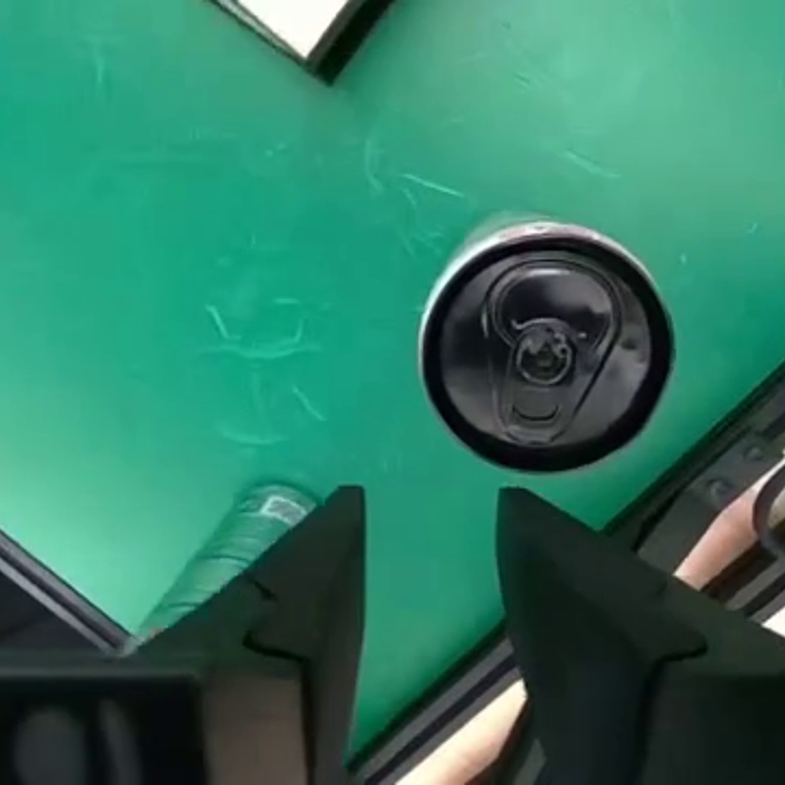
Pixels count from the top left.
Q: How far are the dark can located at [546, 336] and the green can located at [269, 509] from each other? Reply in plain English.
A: roughly 19.6 centimetres
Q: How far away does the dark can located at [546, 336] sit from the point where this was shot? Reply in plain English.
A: Roughly 15.8 centimetres.
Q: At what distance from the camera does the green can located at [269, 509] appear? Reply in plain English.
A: Roughly 32.3 centimetres.
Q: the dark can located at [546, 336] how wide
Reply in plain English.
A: About 5.7 centimetres across.
